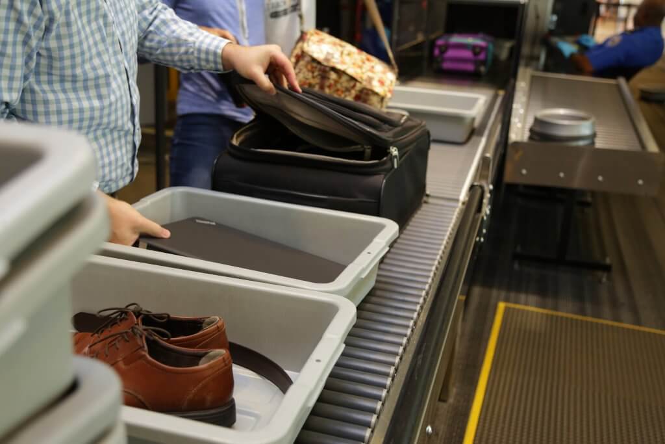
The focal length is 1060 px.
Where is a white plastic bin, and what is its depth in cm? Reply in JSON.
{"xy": [274, 227], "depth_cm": 211.3}
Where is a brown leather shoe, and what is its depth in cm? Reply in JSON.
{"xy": [165, 371], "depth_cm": 150.4}
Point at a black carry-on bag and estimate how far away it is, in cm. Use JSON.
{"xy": [326, 155], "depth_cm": 219.9}
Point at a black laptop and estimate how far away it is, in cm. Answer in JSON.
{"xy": [243, 251], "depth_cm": 194.9}
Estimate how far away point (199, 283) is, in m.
1.711
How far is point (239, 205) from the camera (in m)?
2.129
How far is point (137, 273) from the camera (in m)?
1.734
